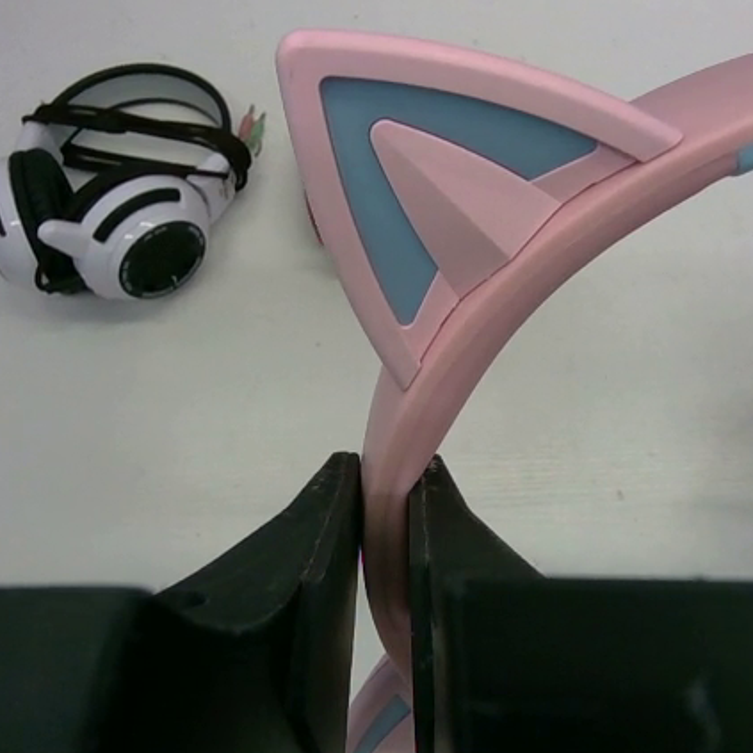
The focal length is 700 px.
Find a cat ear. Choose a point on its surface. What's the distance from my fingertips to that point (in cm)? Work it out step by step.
Where the fingertips would meet: at (385, 466), depth ≈ 14.9 cm
Cat ear: at (437, 150), depth ≈ 10.1 cm
Ahead = object depth - fingertip depth = 10.1 - 14.9 = -4.8 cm
Right of the fingertips ≈ 0.9 cm
Down from the fingertips ≈ -5.1 cm
Distance = √(ahead² + right² + down²) = √((-4.8)² + 0.9² + (-5.1)²) = 7.1 cm
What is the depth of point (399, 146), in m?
0.101
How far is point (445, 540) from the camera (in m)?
0.093
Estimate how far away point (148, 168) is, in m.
0.449
